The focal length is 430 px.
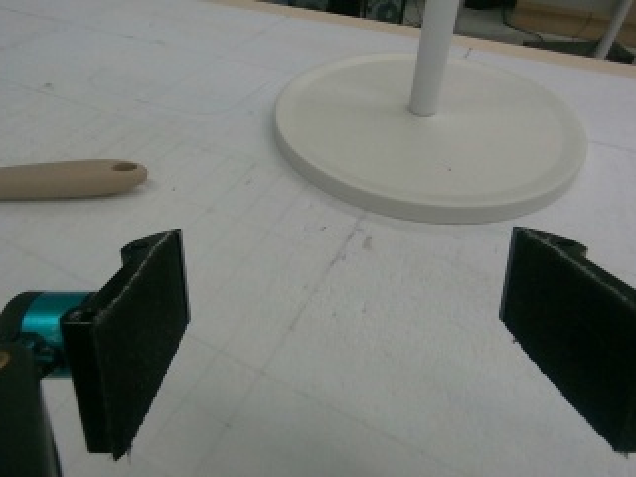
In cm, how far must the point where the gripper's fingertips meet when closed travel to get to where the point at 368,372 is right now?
7.8

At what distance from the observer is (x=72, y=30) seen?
0.440 metres

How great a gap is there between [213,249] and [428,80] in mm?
177

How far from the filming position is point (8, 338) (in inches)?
2.77

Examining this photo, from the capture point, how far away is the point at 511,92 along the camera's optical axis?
32.7cm

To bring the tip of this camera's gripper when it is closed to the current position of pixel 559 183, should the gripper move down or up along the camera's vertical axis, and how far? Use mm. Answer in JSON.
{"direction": "up", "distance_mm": 37}

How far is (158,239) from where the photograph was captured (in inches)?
3.58

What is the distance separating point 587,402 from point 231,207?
0.639 ft

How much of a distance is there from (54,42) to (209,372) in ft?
1.351

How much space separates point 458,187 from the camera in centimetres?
24.3

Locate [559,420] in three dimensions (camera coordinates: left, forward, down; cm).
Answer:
(-8.9, 16.2, 6.7)

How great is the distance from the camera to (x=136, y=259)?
0.274ft

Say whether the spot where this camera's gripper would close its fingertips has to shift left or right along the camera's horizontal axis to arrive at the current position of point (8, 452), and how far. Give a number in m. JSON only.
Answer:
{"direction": "left", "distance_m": 0.037}

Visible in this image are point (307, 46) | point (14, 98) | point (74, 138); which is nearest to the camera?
point (74, 138)

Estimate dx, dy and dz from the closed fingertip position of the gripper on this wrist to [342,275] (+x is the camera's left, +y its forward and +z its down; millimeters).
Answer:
(-8, 96, 11)

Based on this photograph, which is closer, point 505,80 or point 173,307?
point 173,307

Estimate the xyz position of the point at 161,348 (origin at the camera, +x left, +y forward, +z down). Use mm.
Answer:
(32, 86, 22)

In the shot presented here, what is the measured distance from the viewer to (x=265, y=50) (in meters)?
0.406

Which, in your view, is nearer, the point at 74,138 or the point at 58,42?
the point at 74,138

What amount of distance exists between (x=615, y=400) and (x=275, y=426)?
4.48 inches

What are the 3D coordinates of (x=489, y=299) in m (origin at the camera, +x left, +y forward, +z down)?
(-0.078, 0.201, 0.028)

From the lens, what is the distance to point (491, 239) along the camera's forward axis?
22.9 centimetres

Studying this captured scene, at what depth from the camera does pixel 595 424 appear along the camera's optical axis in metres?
0.076

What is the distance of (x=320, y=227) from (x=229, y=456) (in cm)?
12.1

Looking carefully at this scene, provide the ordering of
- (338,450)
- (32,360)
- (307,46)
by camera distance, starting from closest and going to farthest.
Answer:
(32,360)
(338,450)
(307,46)

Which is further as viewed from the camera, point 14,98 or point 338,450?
point 14,98

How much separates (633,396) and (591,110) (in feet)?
1.093
